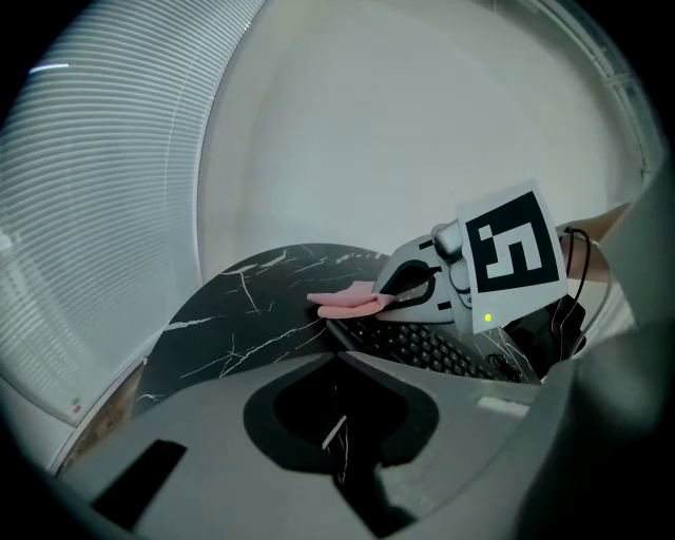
**How far apart, point to point, are the black keyboard at (422, 343) and the spot at pixel (394, 340)? (in cm) Roughly is fine.**
Around 5 cm.

**Estimate depth: the spot at pixel (454, 232). (in cm) Roughly is fine.**
Around 11 cm.

**Kindly provide the distance between the spot at pixel (280, 229) and the spot at pixel (361, 234). (in cm) Roughly is fine.**
Around 47 cm.

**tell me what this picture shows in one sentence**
a fisheye view of a gripper device with a square marker on it holding a pink cloth by a black keyboard on a dark table, with window blinds off to the left.

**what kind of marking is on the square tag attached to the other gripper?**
it has a blocky black and white pattern, like a fiducial marker.

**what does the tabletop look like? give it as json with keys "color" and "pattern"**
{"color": "black", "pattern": "white marble-like veins"}

**how far away is the black keyboard at (422, 343) from the camera in this shot
(in cm) Roughly is fine.**
Around 19 cm.

